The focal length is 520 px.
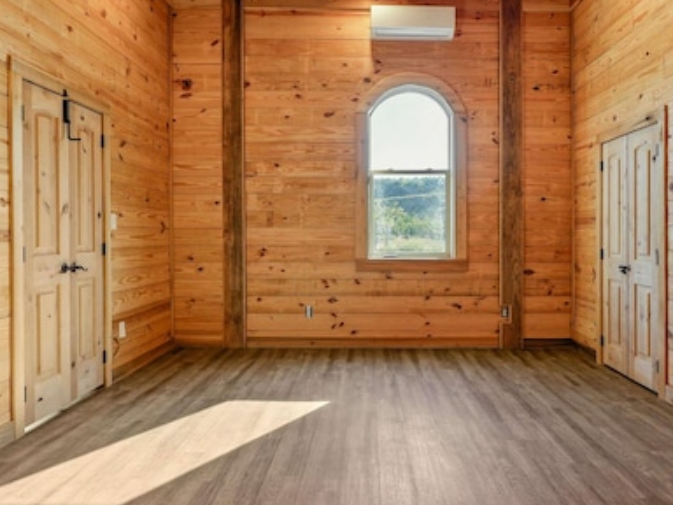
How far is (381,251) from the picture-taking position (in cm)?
537

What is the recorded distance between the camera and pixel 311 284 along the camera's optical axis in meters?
5.33

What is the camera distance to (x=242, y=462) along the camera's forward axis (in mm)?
2732

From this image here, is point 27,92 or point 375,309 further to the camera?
point 375,309

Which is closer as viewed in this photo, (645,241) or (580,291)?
(645,241)

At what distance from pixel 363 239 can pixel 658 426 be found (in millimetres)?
3012

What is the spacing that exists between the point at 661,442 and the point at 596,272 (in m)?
2.11

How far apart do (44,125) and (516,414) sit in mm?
3535

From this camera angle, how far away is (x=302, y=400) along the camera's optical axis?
371 cm

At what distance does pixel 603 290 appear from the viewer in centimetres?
451

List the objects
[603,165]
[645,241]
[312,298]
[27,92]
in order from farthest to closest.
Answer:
[312,298]
[603,165]
[645,241]
[27,92]

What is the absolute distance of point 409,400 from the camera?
12.0ft

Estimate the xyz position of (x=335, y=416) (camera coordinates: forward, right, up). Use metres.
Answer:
(3.36, 0.00, -1.05)

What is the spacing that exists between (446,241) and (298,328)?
1766 millimetres

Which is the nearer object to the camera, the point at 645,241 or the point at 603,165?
the point at 645,241

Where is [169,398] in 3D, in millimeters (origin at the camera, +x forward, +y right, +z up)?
(3830, -1177, -1038)

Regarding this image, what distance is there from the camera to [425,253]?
5.37 m

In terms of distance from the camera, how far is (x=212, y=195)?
17.6 ft

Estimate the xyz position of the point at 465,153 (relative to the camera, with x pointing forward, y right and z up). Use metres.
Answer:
(5.19, 1.32, 1.01)

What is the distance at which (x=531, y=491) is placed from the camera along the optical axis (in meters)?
2.31

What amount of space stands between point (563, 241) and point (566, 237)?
0.17 feet

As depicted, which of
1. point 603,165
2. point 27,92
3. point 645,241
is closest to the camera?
point 27,92

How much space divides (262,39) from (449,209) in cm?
258
